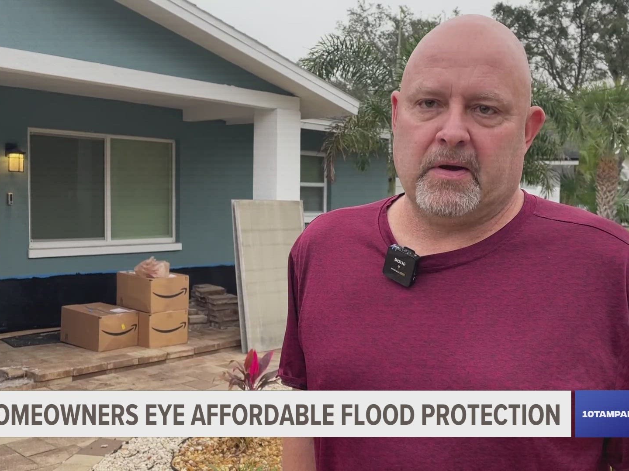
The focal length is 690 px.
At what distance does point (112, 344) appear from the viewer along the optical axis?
712 centimetres

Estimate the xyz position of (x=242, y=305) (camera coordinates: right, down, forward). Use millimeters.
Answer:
(-772, 751, 7532)

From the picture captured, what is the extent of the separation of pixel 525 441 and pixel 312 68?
1119 centimetres

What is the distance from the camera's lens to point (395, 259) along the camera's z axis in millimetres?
1497

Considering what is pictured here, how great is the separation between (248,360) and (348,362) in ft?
10.2

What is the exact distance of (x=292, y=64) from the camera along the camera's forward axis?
7.67 metres

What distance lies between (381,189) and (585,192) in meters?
8.80

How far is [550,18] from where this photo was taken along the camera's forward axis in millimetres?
32340

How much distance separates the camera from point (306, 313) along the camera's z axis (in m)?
1.64

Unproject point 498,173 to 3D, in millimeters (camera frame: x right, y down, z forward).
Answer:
(388, -132, 1454)

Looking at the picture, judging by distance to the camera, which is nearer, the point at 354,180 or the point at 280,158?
the point at 280,158

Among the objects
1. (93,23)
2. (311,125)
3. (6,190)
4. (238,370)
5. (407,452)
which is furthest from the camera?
(311,125)

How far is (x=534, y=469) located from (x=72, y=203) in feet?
26.1

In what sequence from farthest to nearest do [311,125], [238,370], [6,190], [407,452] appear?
[311,125], [6,190], [238,370], [407,452]

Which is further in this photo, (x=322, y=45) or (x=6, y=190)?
(x=322, y=45)

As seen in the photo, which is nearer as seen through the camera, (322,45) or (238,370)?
(238,370)

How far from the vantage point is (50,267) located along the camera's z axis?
8191 millimetres

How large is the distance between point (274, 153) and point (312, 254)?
6.28m

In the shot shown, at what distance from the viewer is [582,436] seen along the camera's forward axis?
1399 mm

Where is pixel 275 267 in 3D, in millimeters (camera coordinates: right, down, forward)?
(-431, 354, 7803)

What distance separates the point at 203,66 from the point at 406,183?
20.1 ft

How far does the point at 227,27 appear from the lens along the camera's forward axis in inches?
275

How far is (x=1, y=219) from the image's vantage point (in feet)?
25.6
